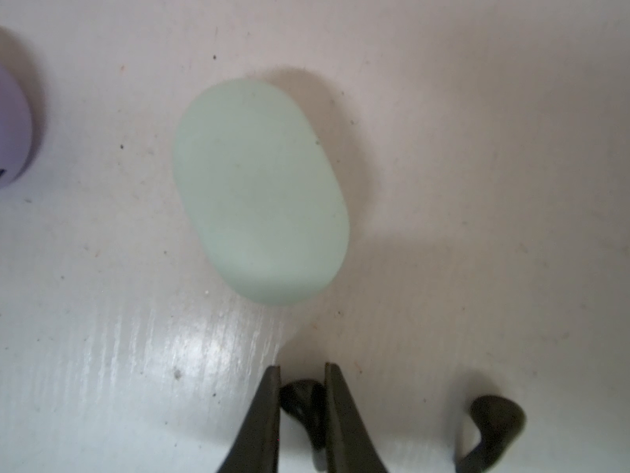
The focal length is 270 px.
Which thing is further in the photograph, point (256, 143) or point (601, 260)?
point (601, 260)

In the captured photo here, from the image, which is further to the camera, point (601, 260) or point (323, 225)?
point (601, 260)

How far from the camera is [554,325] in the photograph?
100mm

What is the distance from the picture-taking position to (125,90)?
3.39 inches

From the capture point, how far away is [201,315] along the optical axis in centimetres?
9.6

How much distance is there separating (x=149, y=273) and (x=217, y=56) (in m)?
0.075

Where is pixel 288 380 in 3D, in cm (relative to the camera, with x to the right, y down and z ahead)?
(-1.0, 5.0, 10.0)

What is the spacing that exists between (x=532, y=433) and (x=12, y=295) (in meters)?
0.195

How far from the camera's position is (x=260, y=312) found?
9.7 centimetres

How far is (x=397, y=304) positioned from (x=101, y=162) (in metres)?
0.115

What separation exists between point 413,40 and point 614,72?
6.9 cm

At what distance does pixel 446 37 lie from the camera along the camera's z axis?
91 millimetres

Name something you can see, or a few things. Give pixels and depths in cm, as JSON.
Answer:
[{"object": "tiny black earbud", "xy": [300, 399], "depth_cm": 9.4}]

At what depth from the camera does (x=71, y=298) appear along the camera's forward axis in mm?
92

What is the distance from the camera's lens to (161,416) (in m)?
0.098

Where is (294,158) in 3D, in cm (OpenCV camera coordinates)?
(-0.6, -1.9, 7.0)

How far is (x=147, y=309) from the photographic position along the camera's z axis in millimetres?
94
